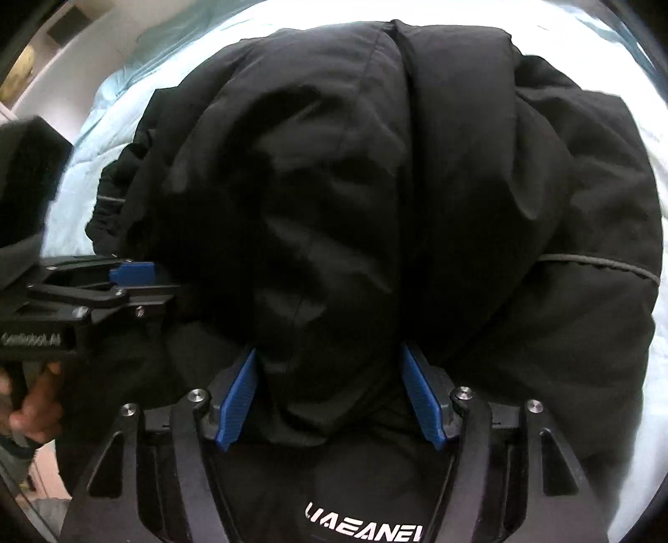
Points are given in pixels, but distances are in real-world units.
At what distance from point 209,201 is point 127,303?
0.235ft

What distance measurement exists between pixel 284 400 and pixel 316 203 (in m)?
0.078

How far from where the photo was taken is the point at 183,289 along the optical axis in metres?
0.129

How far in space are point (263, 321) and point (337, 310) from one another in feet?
0.098

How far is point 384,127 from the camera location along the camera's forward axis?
0.075 meters

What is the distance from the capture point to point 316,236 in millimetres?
83

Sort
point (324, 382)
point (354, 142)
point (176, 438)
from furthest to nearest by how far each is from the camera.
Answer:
point (324, 382)
point (354, 142)
point (176, 438)

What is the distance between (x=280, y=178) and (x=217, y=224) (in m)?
0.040

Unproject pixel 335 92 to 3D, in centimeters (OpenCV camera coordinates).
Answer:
(0.1, -6.4, 7.2)

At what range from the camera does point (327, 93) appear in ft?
0.236

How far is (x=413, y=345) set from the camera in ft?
0.345

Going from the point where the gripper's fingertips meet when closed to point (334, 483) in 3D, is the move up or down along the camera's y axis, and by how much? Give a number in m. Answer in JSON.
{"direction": "down", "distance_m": 0.063}

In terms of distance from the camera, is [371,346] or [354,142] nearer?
[354,142]

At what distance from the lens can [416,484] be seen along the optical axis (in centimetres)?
8.8

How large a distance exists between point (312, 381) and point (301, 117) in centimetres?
9.8

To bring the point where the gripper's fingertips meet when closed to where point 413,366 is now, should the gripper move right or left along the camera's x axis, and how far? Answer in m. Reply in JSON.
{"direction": "right", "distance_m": 0.032}

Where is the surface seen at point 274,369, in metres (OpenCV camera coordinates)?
(-0.022, 0.035, 0.094)

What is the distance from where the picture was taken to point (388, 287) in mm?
89

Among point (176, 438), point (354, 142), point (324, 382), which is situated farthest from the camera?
point (324, 382)

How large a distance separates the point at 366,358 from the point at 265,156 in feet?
0.280

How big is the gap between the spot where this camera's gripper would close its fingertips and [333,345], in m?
0.040

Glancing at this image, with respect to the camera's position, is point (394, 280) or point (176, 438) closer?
point (176, 438)

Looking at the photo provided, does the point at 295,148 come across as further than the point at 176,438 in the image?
Yes

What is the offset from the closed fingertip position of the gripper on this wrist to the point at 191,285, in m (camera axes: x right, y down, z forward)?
(-0.081, -0.033, 0.002)

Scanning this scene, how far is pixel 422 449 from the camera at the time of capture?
0.095 m

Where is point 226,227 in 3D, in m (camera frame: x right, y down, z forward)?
(-0.044, -0.022, 0.100)

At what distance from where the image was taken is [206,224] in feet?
0.343
